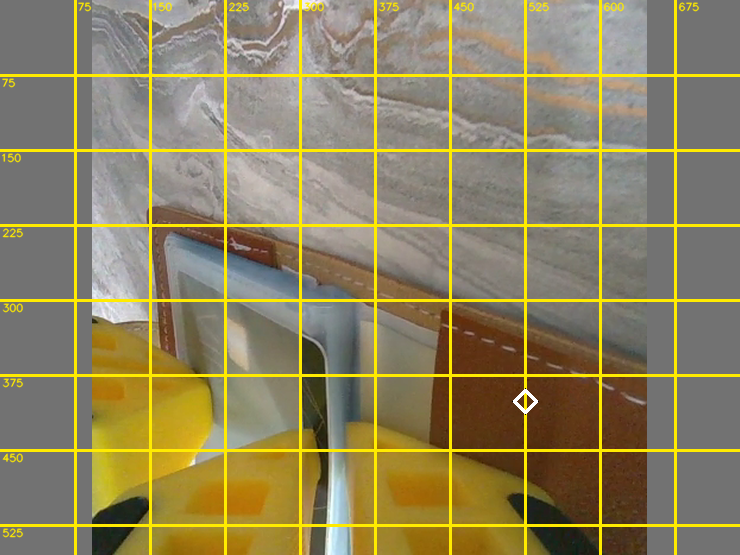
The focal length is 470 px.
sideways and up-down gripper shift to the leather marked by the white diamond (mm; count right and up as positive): 28, 26
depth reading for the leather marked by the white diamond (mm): 67
